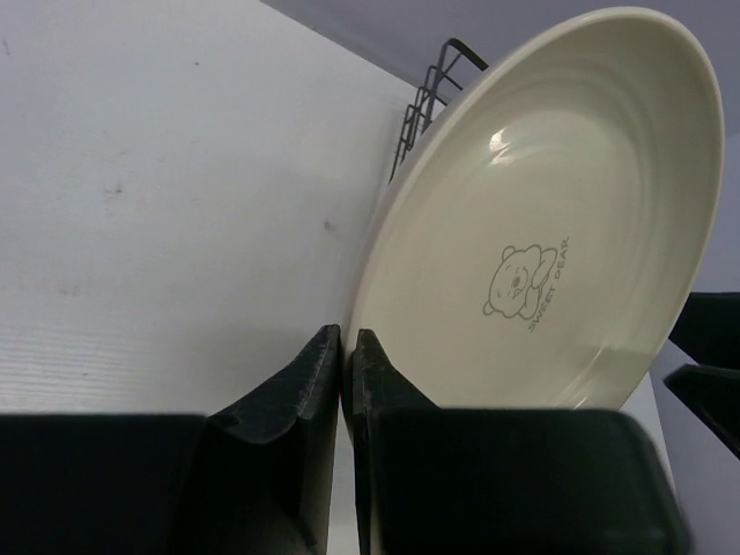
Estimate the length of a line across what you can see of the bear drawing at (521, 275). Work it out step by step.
Real size: about 3.1 cm
Opposite edges: (506, 317), (532, 245)
Size in pixels = sqrt((532 - 506)^2 + (317 - 245)^2) = 77 px
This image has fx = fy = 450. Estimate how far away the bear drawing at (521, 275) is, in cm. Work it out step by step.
Depth = focal length * real size / size in pixels = 450 * 3.1 / 77 = 18.1 cm
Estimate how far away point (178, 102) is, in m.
0.407
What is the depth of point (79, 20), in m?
0.379
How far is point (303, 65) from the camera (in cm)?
51.2
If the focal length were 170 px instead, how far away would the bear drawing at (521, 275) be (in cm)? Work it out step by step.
Depth = focal length * real size / size in pixels = 170 * 3.1 / 77 = 6.8 cm
